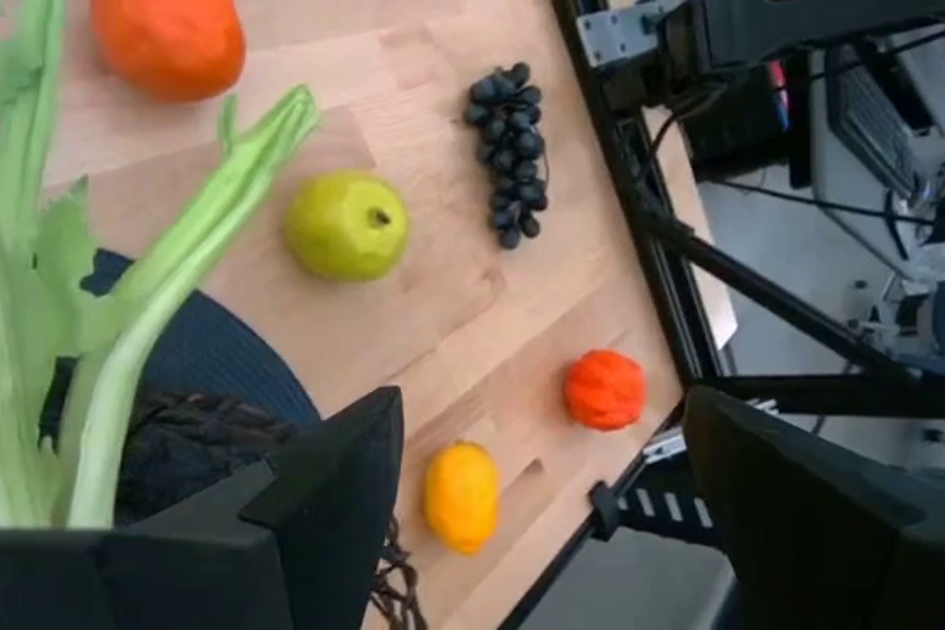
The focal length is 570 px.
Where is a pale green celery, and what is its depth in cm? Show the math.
Location: (160, 280)
Edge pixels: (61, 506), (257, 123)
Size in pixels = √((257 - 61)² + (506 - 123)²) = 430 px
True size ≈ 14.8 cm
Distance = focal length · true size / size in pixels = 570 · 14.8 / 430 = 19.6 cm
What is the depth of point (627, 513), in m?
0.835
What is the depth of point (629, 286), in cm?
63.2
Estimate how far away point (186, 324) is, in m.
0.323
